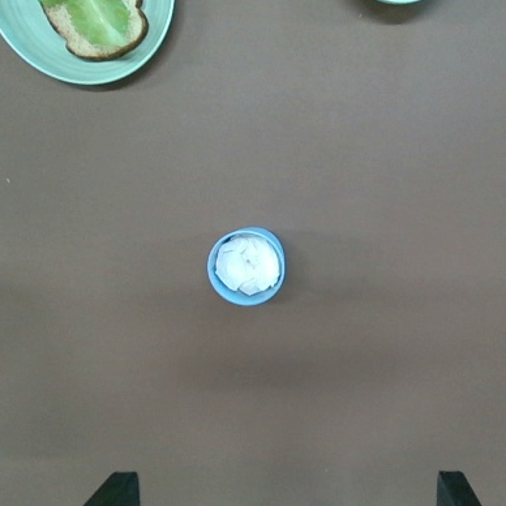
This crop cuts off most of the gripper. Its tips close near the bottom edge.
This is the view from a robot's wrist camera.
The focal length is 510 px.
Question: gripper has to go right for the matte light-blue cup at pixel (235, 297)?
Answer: Nope

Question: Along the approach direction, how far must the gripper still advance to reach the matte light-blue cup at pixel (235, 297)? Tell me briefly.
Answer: Around 37.6 centimeters forward.

